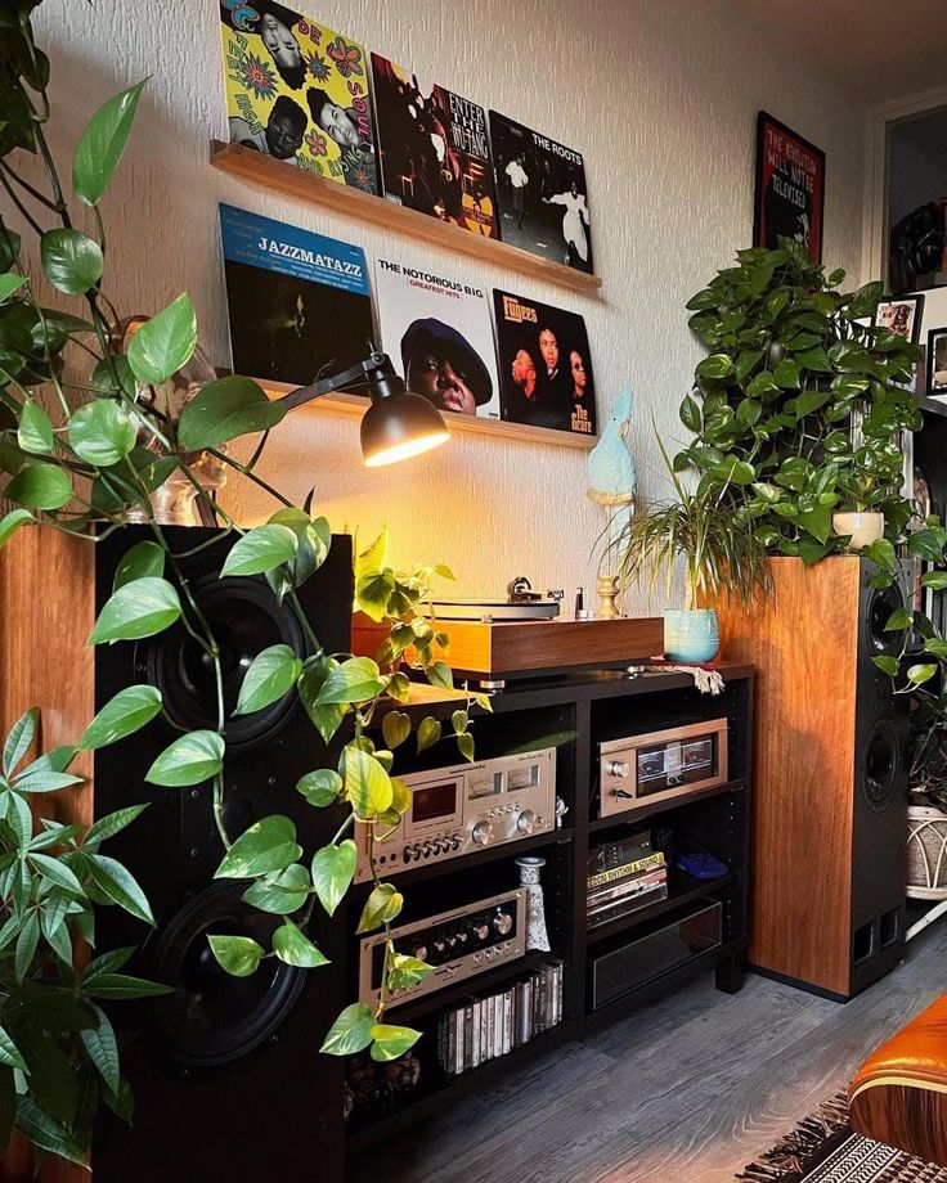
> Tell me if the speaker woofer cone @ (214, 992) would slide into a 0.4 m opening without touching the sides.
yes
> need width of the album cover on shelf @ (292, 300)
0.28 m
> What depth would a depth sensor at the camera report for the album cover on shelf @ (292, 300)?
2.50 m
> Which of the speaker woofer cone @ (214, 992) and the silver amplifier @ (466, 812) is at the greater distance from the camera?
the silver amplifier
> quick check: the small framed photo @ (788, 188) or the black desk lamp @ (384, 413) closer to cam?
the black desk lamp
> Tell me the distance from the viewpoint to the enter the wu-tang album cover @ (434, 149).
2.76 m
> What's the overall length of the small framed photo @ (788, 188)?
0.40 m
